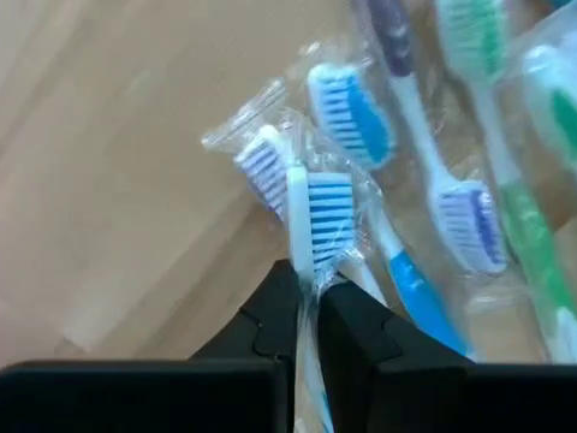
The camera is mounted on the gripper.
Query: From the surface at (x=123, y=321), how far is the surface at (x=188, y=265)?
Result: 37 mm
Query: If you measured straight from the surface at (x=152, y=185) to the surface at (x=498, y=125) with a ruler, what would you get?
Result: 117 mm
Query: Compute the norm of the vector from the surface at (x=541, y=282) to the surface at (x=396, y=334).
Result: 106 mm
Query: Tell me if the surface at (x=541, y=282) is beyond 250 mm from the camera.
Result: no
